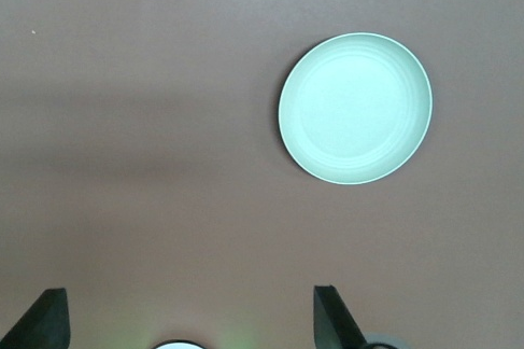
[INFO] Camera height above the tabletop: 618 millimetres
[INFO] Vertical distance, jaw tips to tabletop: 475 millimetres
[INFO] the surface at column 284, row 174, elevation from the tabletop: 0 millimetres
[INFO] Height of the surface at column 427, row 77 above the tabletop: 20 millimetres
